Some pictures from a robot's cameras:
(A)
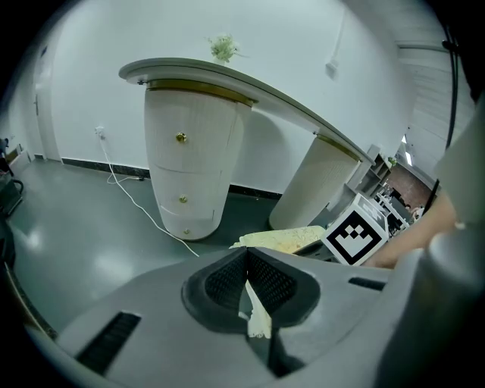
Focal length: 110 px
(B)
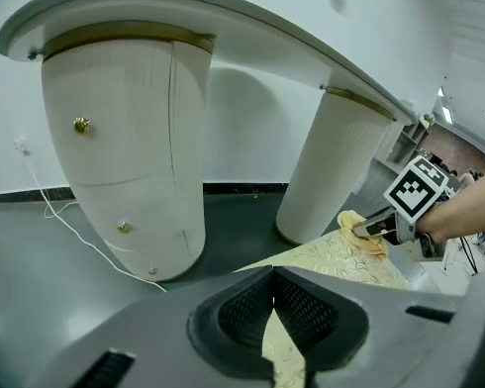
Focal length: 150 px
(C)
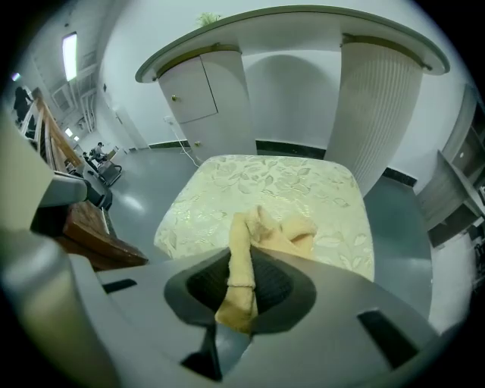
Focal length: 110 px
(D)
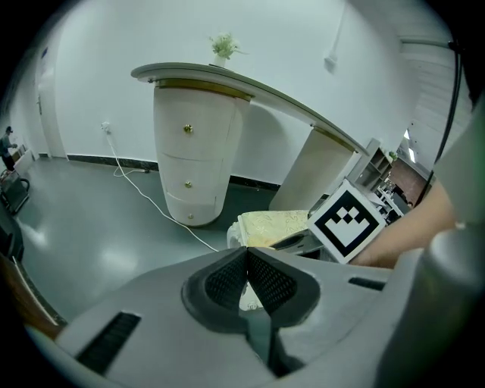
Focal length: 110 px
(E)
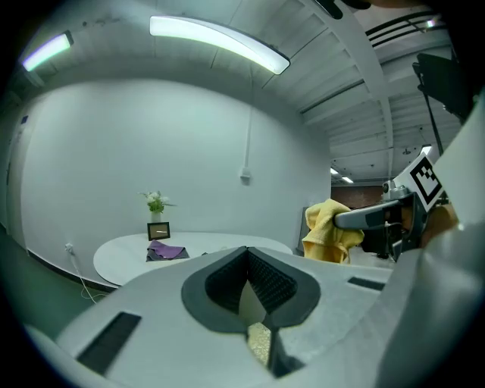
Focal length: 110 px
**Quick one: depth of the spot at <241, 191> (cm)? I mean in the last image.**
112.2

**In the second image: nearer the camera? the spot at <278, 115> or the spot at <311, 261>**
spot at <311, 261>

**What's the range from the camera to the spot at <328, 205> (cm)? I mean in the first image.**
140.0

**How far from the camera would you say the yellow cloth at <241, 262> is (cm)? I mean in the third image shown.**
8.9

